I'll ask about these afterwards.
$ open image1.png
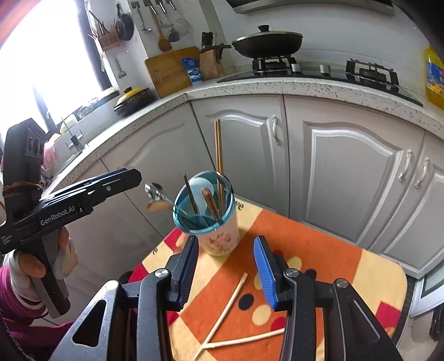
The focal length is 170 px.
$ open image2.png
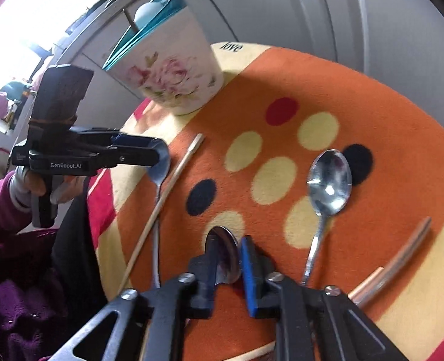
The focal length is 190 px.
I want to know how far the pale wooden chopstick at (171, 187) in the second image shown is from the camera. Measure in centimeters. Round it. It's about 18 cm away.
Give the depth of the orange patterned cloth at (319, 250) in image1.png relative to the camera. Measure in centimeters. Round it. Somewhere near 30 cm.
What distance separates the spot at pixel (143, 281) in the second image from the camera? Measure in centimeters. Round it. About 16 cm.
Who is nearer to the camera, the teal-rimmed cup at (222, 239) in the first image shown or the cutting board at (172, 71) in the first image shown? The teal-rimmed cup sits closer.
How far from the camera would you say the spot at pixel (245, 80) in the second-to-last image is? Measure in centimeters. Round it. 48 cm.
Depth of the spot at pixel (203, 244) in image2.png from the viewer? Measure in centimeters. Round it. It's roughly 14 cm from the lens.
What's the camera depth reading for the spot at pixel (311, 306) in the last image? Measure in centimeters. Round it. It's roughly 6 cm from the lens.
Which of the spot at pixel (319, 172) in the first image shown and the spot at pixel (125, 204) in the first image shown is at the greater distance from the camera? The spot at pixel (125, 204) in the first image shown sits farther back.
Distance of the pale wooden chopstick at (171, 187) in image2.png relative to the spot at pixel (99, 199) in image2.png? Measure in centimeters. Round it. Just about 18 cm.
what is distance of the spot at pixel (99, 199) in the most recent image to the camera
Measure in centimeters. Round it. Its depth is about 26 cm.
